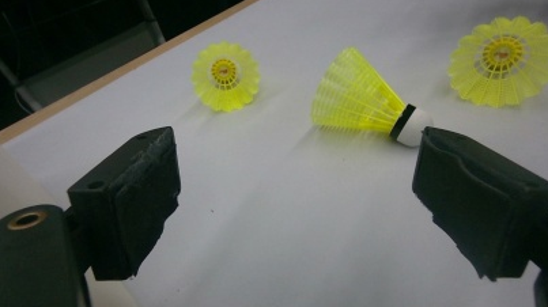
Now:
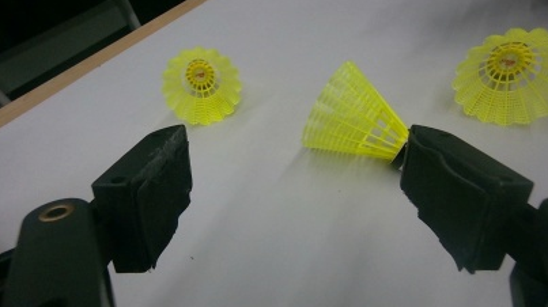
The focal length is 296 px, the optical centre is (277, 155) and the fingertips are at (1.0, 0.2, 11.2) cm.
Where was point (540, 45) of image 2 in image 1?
[525, 35]
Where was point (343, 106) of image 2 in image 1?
[346, 82]
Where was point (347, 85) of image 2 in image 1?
[350, 65]
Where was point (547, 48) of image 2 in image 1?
[531, 36]
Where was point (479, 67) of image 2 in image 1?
[473, 57]
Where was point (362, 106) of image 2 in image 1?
[363, 83]
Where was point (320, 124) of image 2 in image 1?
[326, 98]
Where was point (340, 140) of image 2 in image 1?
[344, 114]
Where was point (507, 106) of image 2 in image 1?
[501, 91]
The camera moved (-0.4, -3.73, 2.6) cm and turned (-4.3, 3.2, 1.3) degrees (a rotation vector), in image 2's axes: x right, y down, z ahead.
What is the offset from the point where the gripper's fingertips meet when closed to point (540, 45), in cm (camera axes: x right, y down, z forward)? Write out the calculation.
Match in image 1: (525, 35)
Lens distortion: small
Corrected for the turn = (525, 35) rotated by (4.3, -3.2, -1.3) degrees = (503, 9)
Parallax in x = 503 - 540 = -37 px
Pixels from centre = 503 - 277 = 226 px
Depth = (focal length × move right - pixels from centre × move ahead) / parallax = (296 × (-0.4) - 226 × 2.6) / (-37) = (-118.4 - 587.6) / (-37) = -706 / (-37) = 19.1 cm
Right of the camera ≈ 17.1 cm
Down from the camera ≈ -7.2 cm
From the fingertips = (right, down, depth) - fingertips = (17.1, -7.2, 19.1) - (1.0, 0.2, 11.2) = (16.1, -7.4, 7.9) cm
Between the fingers? no
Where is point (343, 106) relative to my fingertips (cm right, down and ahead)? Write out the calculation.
Match in image 1: (346, 82)
Lens distortion: small
Corrected for the turn = (346, 82) rotated by (4.3, -3.2, -1.3) degrees = (328, 58)
Parallax in y = 58 - 106 = -48 px
Pixels from centre = 58 - 155 = -97 px
Depth = (focal length × move down - pixels from centre × move ahead) / parallax = (296 × (-3.73) - (-97) × 2.6) / (-48) = (-1104.08 - (-252.2)) / (-48) = -851.88 / (-48) = 17.7 cm
Right of the camera = (x - centre x) × depth / focal length = (343 - 277) × 17.7 / 296 = 3.9 cm
Down from the camera = (y - centre y) × depth / focal length = (106 - 155) × 17.7 / 296 = -2.9 cm
From the fingertips = (right, down, depth) - fingertips = (3.9, -2.9, 17.7) - (1.0, 0.2, 11.2) = (2.9, -3.1, 6.5) cm
Between the fingers? no
